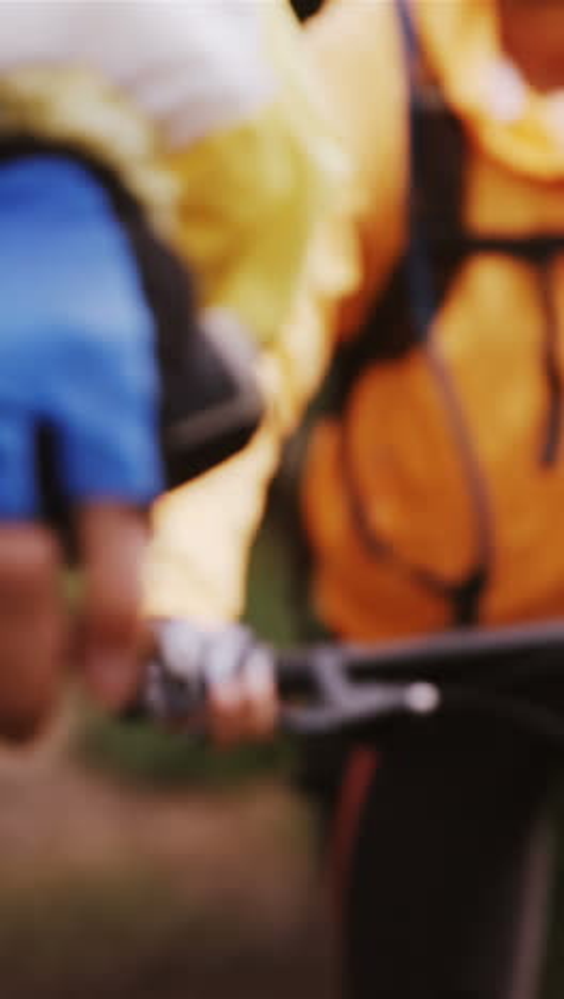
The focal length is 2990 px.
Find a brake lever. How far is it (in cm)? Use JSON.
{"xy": [353, 699], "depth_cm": 197.7}
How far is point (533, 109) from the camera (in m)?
2.103
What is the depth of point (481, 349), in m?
2.112
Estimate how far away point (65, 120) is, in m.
1.314
